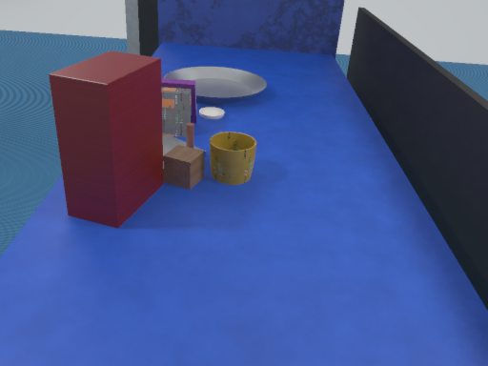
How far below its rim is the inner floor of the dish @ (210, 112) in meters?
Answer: around 0.01 m
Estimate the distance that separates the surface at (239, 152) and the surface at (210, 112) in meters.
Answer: around 0.34 m
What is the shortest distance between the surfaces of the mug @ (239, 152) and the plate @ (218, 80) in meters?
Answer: around 0.25 m
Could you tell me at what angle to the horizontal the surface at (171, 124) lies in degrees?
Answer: around 90°
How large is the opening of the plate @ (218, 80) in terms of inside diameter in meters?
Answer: around 0.26 m
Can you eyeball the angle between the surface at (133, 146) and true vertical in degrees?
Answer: around 0°
